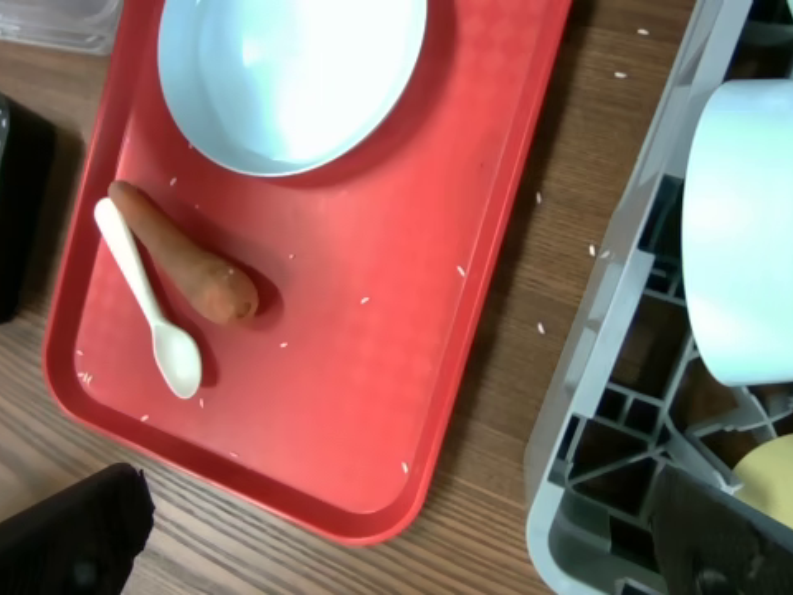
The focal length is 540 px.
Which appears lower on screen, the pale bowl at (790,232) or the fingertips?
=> In the 2D image, the fingertips appear lower than the pale bowl at (790,232).
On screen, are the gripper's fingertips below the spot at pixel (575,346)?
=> Yes.
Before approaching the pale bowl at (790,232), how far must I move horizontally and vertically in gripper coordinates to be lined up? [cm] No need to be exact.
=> The gripper should go 12 centimeters right and 2 centimeters up.
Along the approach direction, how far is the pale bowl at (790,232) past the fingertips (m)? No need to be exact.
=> About 0.08 meters along the axis.
